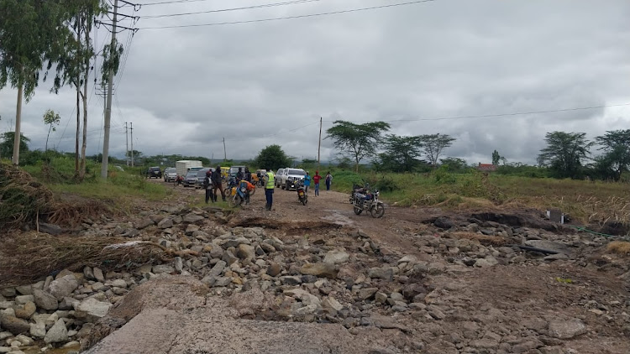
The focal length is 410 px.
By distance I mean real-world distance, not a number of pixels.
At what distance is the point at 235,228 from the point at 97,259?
168 inches

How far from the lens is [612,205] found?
54.6ft

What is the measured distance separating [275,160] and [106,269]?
40.3 meters

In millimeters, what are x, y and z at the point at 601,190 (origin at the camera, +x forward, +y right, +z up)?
(21297, 14990, -724)

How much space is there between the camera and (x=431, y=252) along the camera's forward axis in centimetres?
987

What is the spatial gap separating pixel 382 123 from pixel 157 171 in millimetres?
25710

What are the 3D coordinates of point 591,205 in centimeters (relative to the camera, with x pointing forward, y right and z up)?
(1736, 1179, -123)

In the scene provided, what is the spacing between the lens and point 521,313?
17.8ft

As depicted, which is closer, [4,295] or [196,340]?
[196,340]

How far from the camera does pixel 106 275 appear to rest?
7.06m

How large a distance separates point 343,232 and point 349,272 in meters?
3.64

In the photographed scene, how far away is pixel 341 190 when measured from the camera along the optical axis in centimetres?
3006

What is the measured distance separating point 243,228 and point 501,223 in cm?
899

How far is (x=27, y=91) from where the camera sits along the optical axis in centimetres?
1586

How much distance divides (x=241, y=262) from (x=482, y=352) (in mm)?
4700

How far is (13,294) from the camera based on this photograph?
6359 mm

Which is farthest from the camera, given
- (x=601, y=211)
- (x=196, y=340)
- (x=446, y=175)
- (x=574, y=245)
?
(x=446, y=175)

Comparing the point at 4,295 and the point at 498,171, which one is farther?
the point at 498,171

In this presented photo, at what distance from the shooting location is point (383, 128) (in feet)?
146

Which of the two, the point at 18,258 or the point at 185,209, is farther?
the point at 185,209

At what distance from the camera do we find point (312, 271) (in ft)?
23.5

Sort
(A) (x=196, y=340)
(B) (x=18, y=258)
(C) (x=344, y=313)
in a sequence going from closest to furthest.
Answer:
(A) (x=196, y=340) < (C) (x=344, y=313) < (B) (x=18, y=258)

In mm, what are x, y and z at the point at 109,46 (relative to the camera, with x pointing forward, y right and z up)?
(20016, -10087, 6415)
